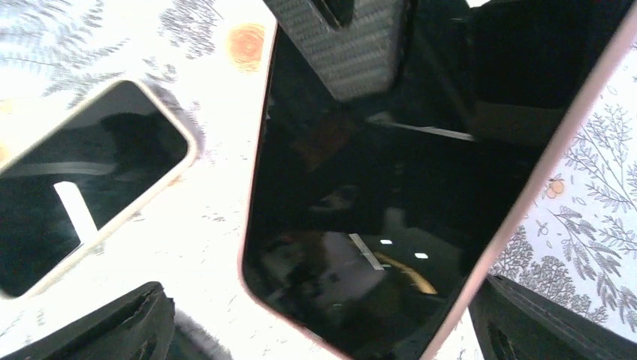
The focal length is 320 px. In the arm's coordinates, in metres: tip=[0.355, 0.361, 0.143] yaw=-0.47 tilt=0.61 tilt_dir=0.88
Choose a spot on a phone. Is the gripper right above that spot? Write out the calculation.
Phone: pixel (83, 176)
Spot straight below the gripper: (323, 293)
Offset right in the picture ≈ -0.141 m
Offset up in the picture ≈ 0.054 m
Picture right, in the arm's axes = (cos(yaw), sin(yaw)) = (cos(-0.47), sin(-0.47)) = (0.892, -0.453)
Picture up, in the arm's axes = (-sin(yaw), cos(yaw)) = (0.453, 0.892)
Move = offset right × picture right + offset up × picture up = -0.141 × (0.892, -0.453) + 0.054 × (0.453, 0.892) = (-0.101, 0.112) m
Target = tip + move = (0.355, 0.361) + (-0.101, 0.112) = (0.254, 0.473) m
Distance to move = √((-0.101)² + 0.112²) = 0.151 m
Lined up (within 0.02 m)? 0.151 ≥ 0.02, so no
